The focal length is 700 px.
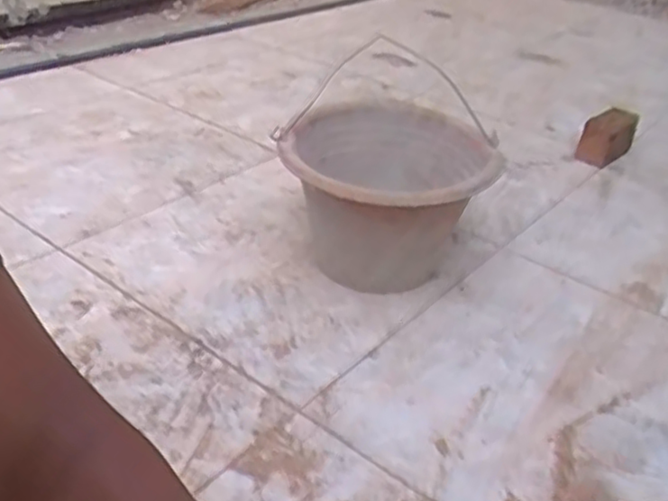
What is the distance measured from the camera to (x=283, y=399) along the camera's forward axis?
0.669 meters

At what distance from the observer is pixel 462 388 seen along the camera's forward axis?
0.697 meters

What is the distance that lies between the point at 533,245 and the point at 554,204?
11.9cm

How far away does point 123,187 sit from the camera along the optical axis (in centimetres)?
102.1

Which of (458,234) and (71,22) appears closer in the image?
(458,234)

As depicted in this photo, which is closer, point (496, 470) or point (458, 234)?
point (496, 470)

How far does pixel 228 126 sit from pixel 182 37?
2.226 feet

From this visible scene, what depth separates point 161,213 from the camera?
94.2 cm

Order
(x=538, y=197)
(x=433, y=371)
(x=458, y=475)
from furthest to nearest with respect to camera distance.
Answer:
(x=538, y=197) > (x=433, y=371) > (x=458, y=475)

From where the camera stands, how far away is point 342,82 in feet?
4.847

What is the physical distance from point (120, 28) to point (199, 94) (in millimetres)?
504

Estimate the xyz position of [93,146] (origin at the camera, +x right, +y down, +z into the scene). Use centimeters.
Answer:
(-39.3, -17.0, 113.4)

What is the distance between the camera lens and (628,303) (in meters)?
0.845

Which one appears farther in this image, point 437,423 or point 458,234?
point 458,234

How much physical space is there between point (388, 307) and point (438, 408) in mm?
165

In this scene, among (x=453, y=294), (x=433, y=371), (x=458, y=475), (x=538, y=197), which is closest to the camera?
(x=458, y=475)

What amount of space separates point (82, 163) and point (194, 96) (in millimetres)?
349

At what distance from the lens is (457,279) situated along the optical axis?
0.867 m

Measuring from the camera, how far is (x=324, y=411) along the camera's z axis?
25.90 inches

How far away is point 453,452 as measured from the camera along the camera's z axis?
0.626 metres

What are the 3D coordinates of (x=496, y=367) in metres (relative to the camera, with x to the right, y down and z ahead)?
(0.168, 0.121, 0.718)

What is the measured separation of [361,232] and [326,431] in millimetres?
203

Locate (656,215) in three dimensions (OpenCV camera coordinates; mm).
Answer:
(496, -53, 1069)
